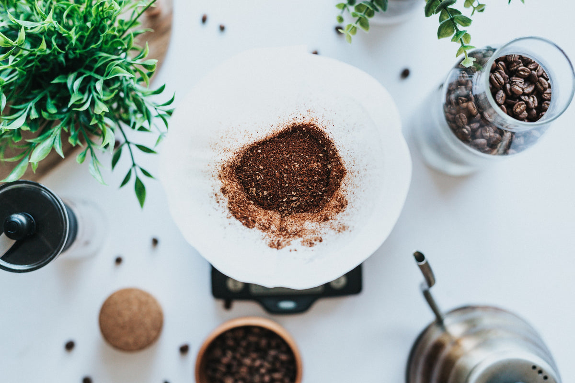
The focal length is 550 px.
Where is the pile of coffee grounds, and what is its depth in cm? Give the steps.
Position in the image: (287, 185)
Edges: (215, 195), (342, 181)
Apparent span = √((342 − 215)² + (195 − 181)²) = 128 px
Physical span ≈ 8.3 cm
Depth = focal length × physical span ÷ apparent span = 550 × 8.3 ÷ 128 = 35.7 cm
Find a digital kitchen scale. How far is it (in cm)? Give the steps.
Position in the image: (282, 293)
Edges: (212, 293), (360, 291)
Apparent span = √((360 − 212)² + (293 − 291)²) = 148 px
Physical span ≈ 11.8 cm
Depth = focal length × physical span ÷ apparent span = 550 × 11.8 ÷ 148 = 43.9 cm
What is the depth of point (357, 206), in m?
0.367
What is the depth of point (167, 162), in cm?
36.0
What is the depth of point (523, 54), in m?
0.369
